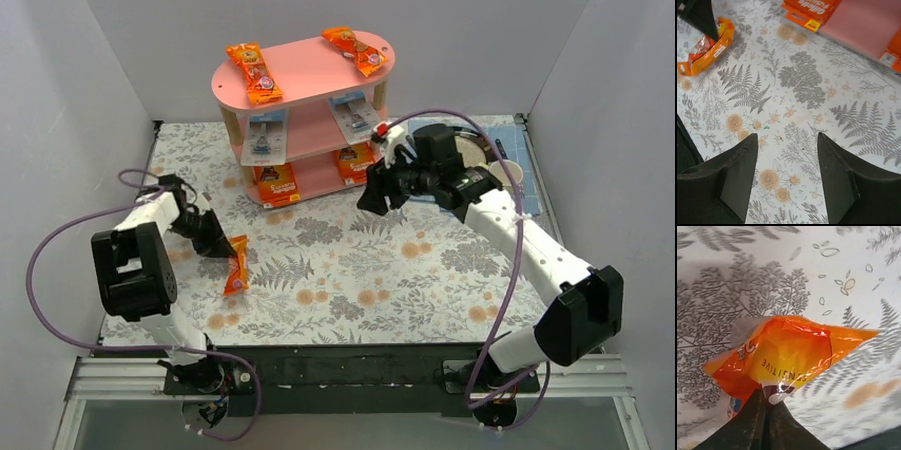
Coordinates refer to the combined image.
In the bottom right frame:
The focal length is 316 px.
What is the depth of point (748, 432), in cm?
9.2
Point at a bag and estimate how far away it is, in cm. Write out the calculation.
Position in the image: (788, 353)
Edges: (768, 317), (811, 380)
Size in pixels = √((811 - 768)² + (380 - 317)²) = 76 px
Actual size ≈ 2.9 cm
Depth = focal length × actual size / size in pixels = 316 × 2.9 / 76 = 12.1 cm
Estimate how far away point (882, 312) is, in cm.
22.3
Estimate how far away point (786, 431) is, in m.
0.093
